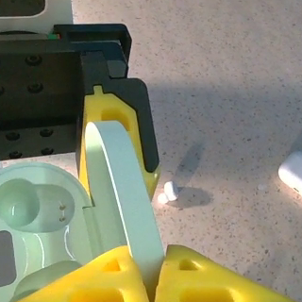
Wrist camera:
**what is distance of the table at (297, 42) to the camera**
54.3cm.

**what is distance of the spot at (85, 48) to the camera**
15.6cm.

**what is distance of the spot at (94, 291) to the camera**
7.2cm.

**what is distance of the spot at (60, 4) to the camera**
15.5cm.

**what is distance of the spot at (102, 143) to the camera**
10.1cm.

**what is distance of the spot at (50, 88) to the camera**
16.1cm.

